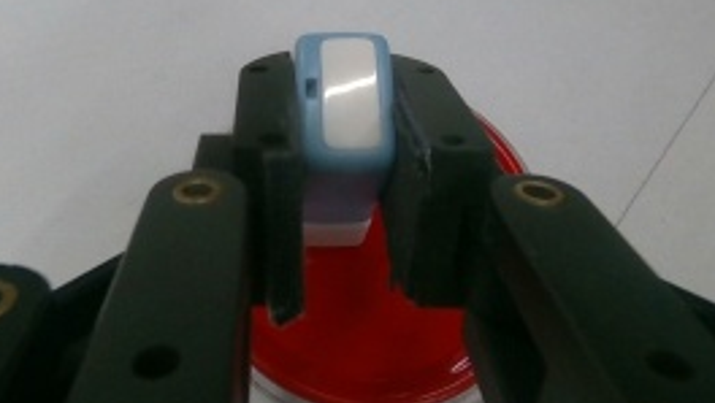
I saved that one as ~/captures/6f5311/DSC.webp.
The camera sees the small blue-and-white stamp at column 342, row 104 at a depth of 3.7 in.
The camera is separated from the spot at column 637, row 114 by 6.3 in.
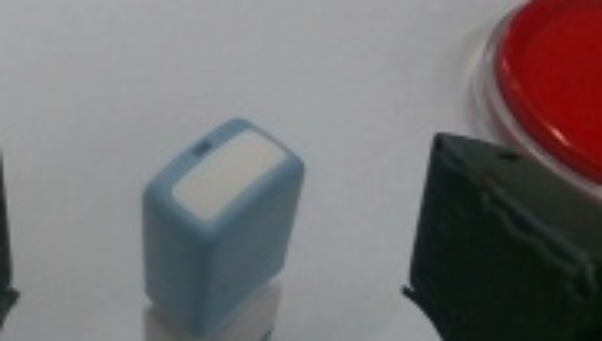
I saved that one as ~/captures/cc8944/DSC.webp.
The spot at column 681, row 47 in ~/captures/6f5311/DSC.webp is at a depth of 6.6 in.
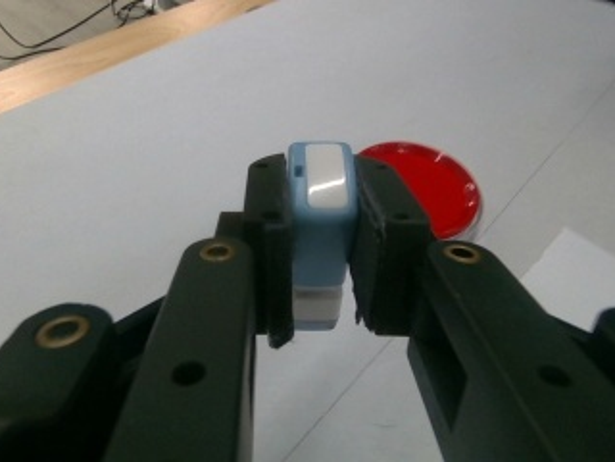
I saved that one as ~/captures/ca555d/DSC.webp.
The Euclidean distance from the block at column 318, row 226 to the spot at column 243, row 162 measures 6.8 in.
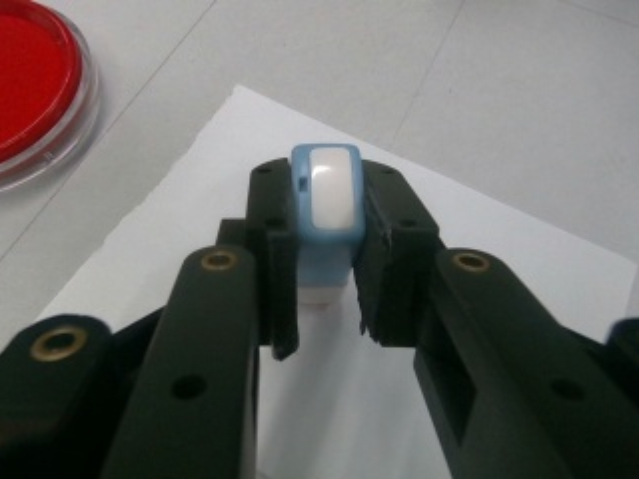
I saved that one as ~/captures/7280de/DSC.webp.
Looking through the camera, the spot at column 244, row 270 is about 2.8 in away.
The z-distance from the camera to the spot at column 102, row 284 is 4.9 in.
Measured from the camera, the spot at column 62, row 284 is 4.9 in away.
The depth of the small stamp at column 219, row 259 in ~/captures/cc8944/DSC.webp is 4.0 in.
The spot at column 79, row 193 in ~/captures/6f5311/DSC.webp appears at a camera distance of 5.5 in.
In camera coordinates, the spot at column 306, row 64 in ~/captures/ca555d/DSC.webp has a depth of 13.6 in.
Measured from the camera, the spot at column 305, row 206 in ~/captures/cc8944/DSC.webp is 6.8 in away.
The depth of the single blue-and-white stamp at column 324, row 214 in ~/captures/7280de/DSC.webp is 3.6 in.
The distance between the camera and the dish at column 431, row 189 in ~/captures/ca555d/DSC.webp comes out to 9.4 in.
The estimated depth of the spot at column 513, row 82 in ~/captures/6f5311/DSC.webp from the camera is 6.3 in.
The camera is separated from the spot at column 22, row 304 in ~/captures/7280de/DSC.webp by 4.8 in.
